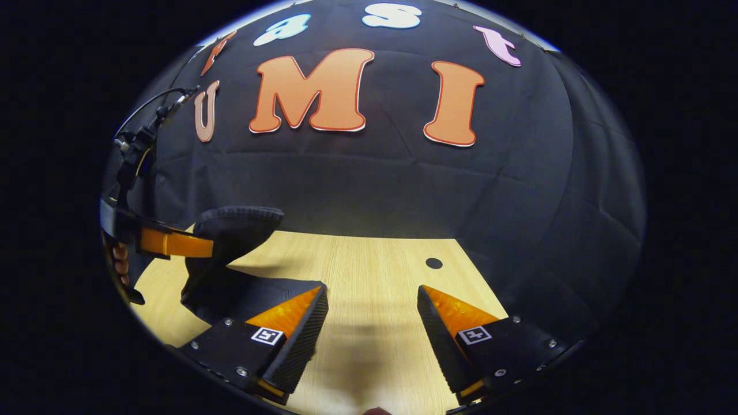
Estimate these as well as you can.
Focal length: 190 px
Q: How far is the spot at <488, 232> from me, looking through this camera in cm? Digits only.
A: 60.5
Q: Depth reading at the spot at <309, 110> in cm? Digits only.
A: 40.8
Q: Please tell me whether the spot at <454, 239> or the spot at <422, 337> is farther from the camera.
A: spot at <454, 239>
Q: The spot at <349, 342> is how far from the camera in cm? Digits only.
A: 27.8
